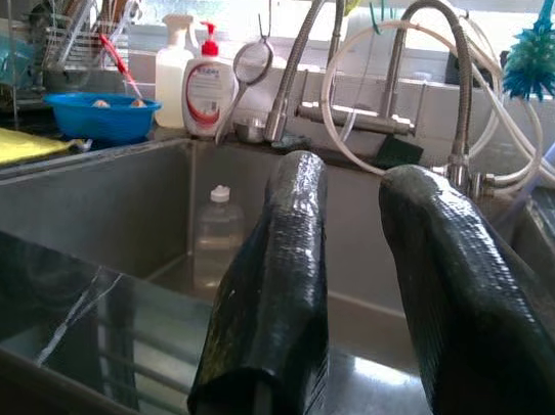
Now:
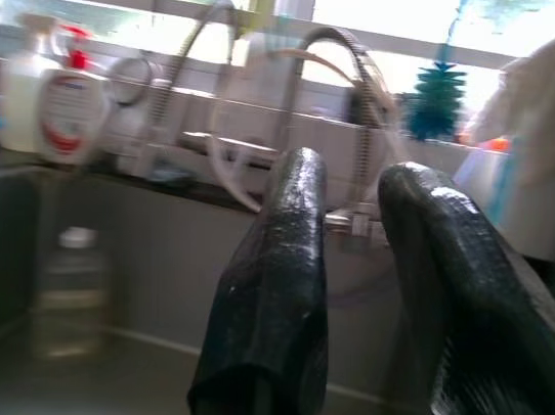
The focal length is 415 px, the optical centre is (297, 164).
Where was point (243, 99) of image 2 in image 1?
[351, 71]
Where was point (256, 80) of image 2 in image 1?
[363, 51]
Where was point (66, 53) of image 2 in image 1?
[202, 44]
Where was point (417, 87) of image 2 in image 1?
[517, 47]
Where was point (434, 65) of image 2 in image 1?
[538, 23]
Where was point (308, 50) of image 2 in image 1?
[411, 21]
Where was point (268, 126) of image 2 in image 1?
[375, 93]
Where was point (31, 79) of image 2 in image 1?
[175, 68]
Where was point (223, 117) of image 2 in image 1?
[334, 87]
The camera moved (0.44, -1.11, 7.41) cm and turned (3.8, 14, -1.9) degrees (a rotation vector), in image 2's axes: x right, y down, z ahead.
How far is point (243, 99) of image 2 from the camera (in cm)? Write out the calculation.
In image 1: (351, 71)
Lens distortion: small
With the camera's turn undone = (351, 71) rotated by (-3.8, -14, 1.9) degrees = (252, 100)
Parallax in x = 252 - 243 = 9 px, too small to triangulate
Depth: about 57.0 cm
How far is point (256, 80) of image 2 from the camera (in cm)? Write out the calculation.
In image 1: (363, 51)
Lens distortion: small
With the camera's turn undone = (363, 51) rotated by (-3.8, -14, 1.9) degrees = (264, 82)
Parallax in x = 264 - 256 = 8 px, too small to triangulate
Depth: about 56.0 cm
